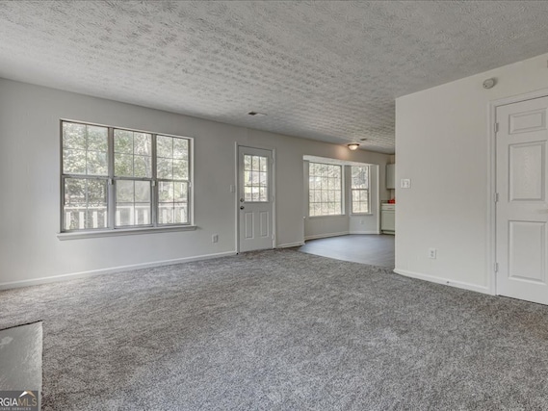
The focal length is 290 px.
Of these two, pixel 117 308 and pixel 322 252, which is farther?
pixel 322 252

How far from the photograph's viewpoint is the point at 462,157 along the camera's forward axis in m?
3.26

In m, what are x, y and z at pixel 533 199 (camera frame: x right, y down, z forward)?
(2.57, -0.06, 2.77)

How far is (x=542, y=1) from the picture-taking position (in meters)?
1.96

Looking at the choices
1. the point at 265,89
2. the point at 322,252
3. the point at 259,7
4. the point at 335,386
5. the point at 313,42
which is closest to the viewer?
the point at 335,386

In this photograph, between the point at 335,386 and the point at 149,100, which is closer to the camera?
the point at 335,386

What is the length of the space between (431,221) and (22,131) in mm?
5129

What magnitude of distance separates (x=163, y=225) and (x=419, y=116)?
13.4 ft

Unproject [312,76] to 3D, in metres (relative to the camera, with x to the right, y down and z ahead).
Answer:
(0.44, -1.47, 3.28)

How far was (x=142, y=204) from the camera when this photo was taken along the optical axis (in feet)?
15.0

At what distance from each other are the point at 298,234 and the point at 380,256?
1.99 meters

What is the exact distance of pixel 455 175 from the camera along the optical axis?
3.34 meters

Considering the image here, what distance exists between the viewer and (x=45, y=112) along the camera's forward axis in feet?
12.3

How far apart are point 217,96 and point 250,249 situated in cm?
296

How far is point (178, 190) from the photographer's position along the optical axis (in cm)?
489

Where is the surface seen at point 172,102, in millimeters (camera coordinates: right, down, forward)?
(-1456, -1491, 4253)

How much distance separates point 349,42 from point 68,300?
3752mm

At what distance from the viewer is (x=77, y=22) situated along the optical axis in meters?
2.35

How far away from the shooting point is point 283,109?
4.48 meters

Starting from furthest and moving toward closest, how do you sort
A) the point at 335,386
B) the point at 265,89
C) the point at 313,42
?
the point at 265,89, the point at 313,42, the point at 335,386

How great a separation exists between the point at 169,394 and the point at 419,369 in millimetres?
1441

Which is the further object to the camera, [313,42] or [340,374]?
[313,42]

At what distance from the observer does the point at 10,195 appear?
11.6 ft
